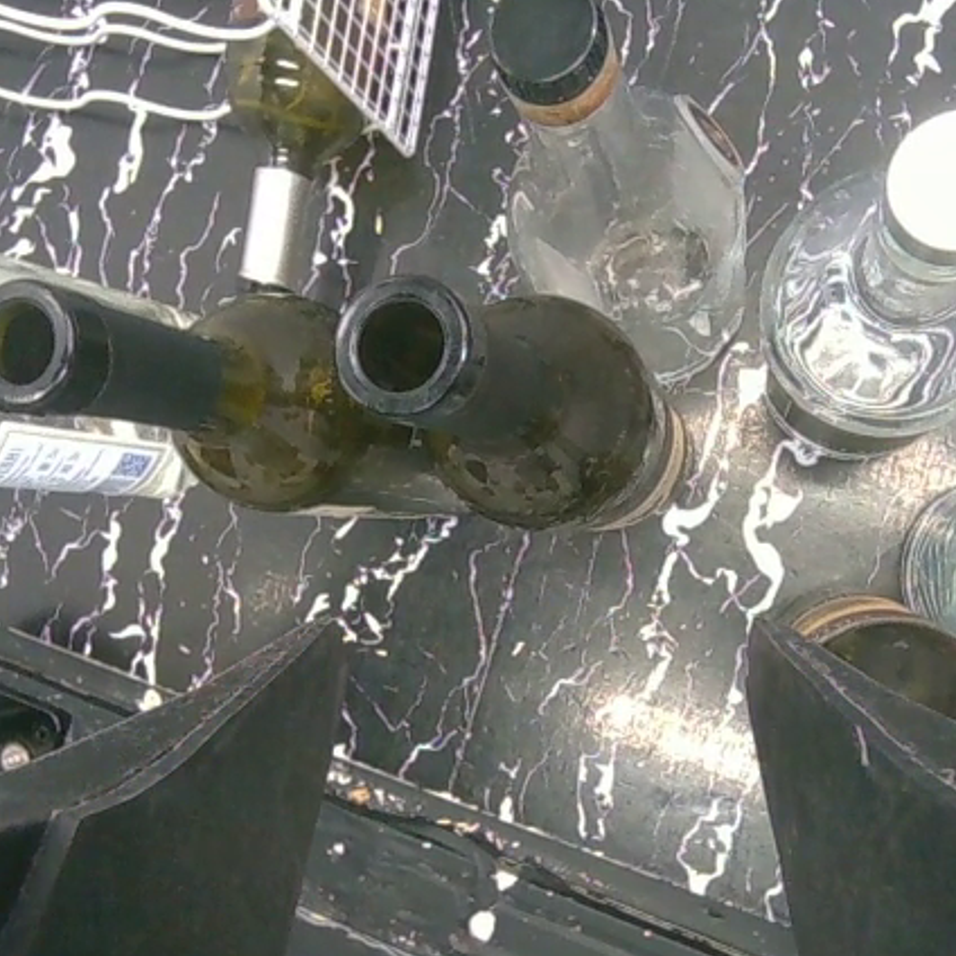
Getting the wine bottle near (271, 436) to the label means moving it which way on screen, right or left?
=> left
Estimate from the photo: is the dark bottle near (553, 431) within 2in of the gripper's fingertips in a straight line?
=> No
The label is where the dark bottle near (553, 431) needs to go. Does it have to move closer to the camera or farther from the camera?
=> farther
